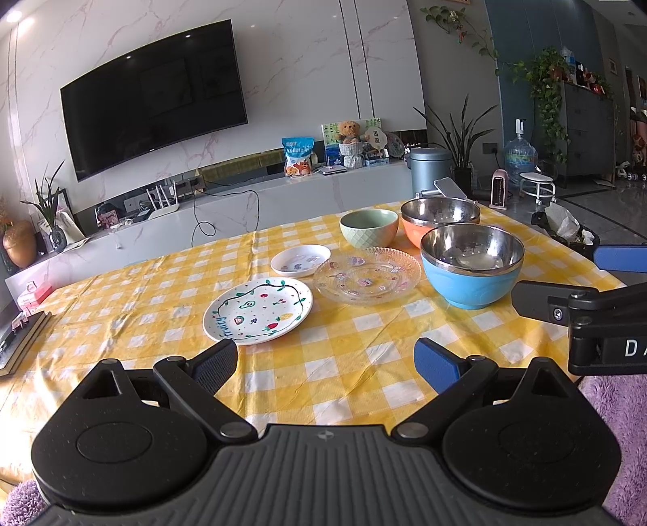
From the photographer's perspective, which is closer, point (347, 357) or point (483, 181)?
point (347, 357)

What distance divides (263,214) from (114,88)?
123.2 centimetres

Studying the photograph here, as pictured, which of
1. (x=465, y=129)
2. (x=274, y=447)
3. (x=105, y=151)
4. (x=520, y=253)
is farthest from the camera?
(x=465, y=129)

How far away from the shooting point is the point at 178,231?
1512 mm

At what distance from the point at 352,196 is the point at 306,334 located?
1427 mm

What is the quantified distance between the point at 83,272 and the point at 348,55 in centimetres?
210.8

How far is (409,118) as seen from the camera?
5.724ft

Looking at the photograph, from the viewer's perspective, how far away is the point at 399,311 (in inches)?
13.16

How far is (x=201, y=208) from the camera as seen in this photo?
1.500 metres

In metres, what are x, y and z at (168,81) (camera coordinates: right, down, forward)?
(-0.867, -1.050, 1.272)

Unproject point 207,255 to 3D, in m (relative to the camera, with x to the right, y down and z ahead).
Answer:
(-0.235, -0.028, 0.576)

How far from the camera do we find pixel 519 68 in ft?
4.997

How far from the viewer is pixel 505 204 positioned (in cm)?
159.0

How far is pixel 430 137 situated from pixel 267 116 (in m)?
1.081

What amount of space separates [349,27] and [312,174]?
1.004m

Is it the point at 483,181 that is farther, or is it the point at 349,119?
the point at 483,181

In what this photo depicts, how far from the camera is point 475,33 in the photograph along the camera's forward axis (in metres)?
1.493

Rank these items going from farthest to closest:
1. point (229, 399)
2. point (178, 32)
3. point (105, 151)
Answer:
1. point (105, 151)
2. point (178, 32)
3. point (229, 399)

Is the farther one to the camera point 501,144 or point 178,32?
point 501,144

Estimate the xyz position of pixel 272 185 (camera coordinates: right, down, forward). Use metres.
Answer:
(-0.284, -0.463, 1.591)

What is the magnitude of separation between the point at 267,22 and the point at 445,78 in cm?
122.9

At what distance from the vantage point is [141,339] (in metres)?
0.353

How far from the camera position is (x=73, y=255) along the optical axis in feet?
4.594
